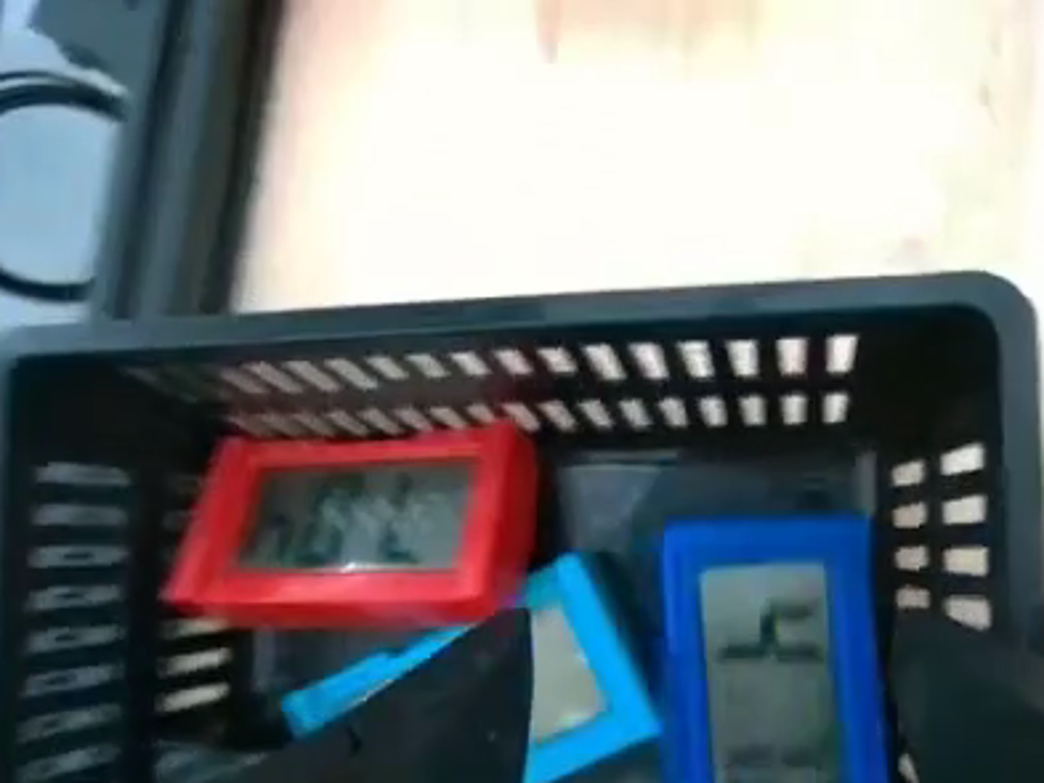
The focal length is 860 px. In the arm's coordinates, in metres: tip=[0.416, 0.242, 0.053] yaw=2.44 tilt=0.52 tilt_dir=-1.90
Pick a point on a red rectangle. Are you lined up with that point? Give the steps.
Red rectangle: at (349, 521)
Where the gripper would land: (732, 629)
Gap right in the image ≈ -0.064 m
Gap up in the image ≈ 0.018 m
Image right, in the arm's axes = (cos(yaw), sin(yaw)) = (cos(2.44), sin(2.44)) = (-0.764, 0.645)
Image up, in the arm's axes = (-sin(yaw), cos(yaw)) = (-0.645, -0.764)
Move = gap right × image right + gap up × image up = -0.064 × (-0.764, 0.645) + 0.018 × (-0.645, -0.764) = (0.037, -0.055) m
Goal = tip + move = (0.416, 0.242) + (0.037, -0.055) = (0.453, 0.187) m
Distance to move = √(0.037² + (-0.055)²) = 0.066 m
Lined up (within 0.02 m)? 0.066 ≥ 0.02, so no
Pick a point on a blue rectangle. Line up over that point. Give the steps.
Blue rectangle: at (774, 715)
Where the gripper would land: (732, 629)
Gap right in the image ≈ 0.007 m
Gap up in the image ≈ -0.014 m
Image right, in the arm's axes = (cos(yaw), sin(yaw)) = (cos(2.44), sin(2.44)) = (-0.764, 0.645)
Image up, in the arm's axes = (-sin(yaw), cos(yaw)) = (-0.645, -0.764)
Move = gap right × image right + gap up × image up = 0.007 × (-0.764, 0.645) + (-0.014) × (-0.645, -0.764) = (0.004, 0.015) m
Goal = tip + move = (0.416, 0.242) + (0.004, 0.015) = (0.420, 0.257) m
Distance to move = √(0.004² + 0.015²) = 0.016 m
Already lined up (within 0.02 m)? 0.016 < 0.02, so yes
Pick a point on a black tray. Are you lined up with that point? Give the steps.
Black tray: at (939, 399)
Where the gripper would land: (732, 629)
Gap right in the image ≈ 0.031 m
Gap up in the image ≈ 0.031 m
Image right, in the arm's axes = (cos(yaw), sin(yaw)) = (cos(2.44), sin(2.44)) = (-0.764, 0.645)
Image up, in the arm's axes = (-sin(yaw), cos(yaw)) = (-0.645, -0.764)
Move = gap right × image right + gap up × image up = 0.031 × (-0.764, 0.645) + 0.031 × (-0.645, -0.764) = (-0.044, -0.004) m
Goal = tip + move = (0.416, 0.242) + (-0.044, -0.004) = (0.372, 0.238) m
Distance to move = √((-0.044)² + (-0.004)²) = 0.044 m
Lined up (within 0.02 m)? 0.044 ≥ 0.02, so no
